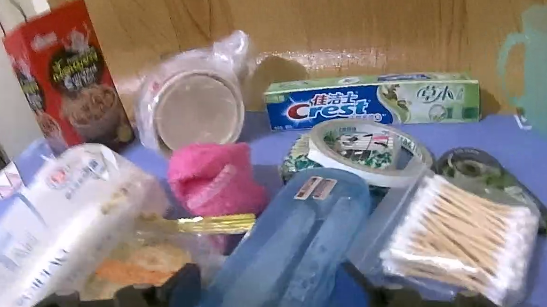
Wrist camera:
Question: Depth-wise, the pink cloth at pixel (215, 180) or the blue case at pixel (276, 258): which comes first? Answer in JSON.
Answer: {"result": "blue case"}

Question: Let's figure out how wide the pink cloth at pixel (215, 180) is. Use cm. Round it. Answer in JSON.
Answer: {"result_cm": 5}

